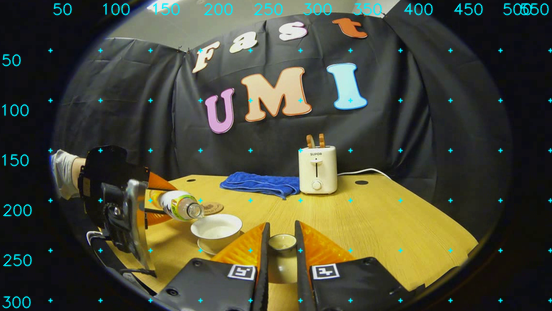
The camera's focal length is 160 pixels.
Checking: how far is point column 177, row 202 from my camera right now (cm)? 18.8 cm
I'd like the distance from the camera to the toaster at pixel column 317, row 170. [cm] 47.9 cm
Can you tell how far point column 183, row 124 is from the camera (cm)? 112.4 cm
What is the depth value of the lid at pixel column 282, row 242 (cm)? 11.2 cm
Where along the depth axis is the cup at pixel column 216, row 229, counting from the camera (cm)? 22.3 cm
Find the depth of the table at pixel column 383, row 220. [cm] 24.9 cm
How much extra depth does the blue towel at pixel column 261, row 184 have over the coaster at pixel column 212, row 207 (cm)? 17.3 cm
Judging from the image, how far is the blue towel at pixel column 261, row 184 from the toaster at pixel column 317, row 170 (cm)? 23.5 cm
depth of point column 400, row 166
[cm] 56.1 cm
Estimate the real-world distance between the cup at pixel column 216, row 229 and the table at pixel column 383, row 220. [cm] 34.0 cm
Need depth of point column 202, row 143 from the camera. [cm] 108.5 cm
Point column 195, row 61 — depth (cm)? 113.7 cm
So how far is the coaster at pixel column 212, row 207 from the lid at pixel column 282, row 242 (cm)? 38.2 cm
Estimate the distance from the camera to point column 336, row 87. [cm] 70.3 cm
